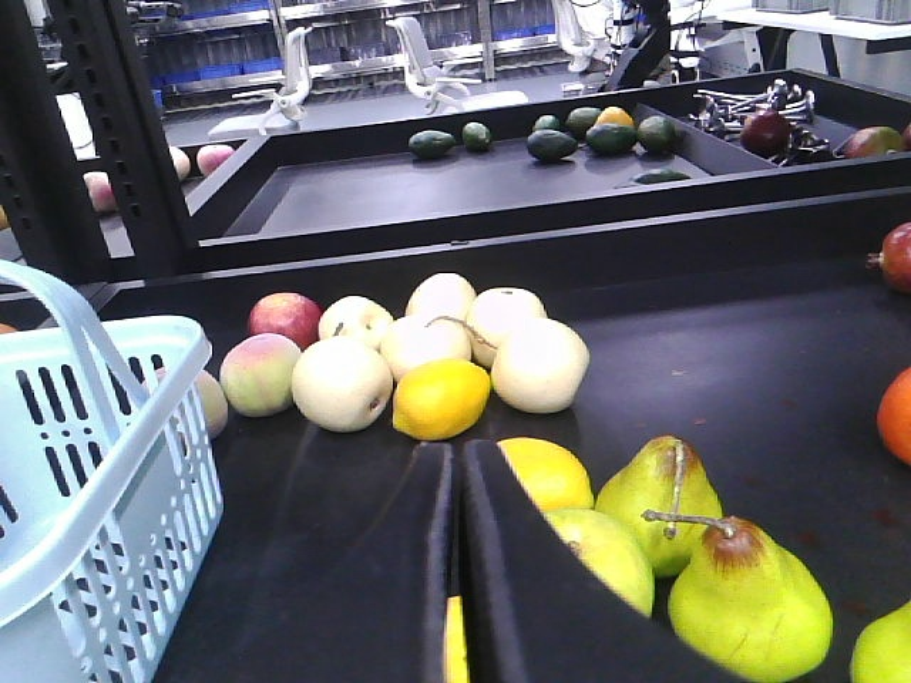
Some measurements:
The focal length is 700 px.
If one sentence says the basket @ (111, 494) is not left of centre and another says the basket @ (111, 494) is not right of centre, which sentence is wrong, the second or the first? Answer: the first
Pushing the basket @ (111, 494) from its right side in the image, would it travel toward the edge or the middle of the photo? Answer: the edge
